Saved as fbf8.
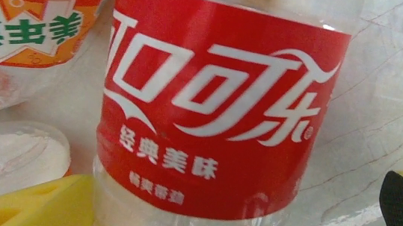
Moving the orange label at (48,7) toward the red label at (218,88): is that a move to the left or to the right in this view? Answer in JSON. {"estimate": "right"}
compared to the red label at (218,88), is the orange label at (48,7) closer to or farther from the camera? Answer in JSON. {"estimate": "farther"}
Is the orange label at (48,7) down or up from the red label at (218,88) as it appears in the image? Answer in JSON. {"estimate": "up"}
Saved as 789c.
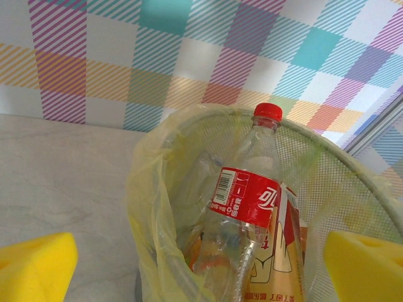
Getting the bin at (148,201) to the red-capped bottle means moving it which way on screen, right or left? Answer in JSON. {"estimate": "right"}
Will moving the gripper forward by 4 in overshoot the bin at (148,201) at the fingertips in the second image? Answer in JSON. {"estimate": true}
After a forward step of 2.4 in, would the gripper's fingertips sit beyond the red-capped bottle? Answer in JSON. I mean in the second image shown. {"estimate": false}
